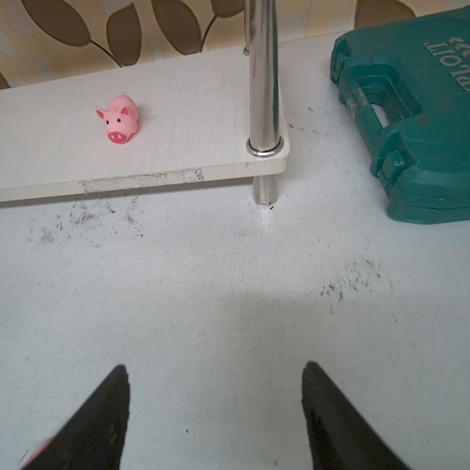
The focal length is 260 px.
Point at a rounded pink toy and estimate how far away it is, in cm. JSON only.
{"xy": [121, 114], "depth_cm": 26.4}
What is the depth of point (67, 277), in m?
0.281
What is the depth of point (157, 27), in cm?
46.3
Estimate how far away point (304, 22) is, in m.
0.450
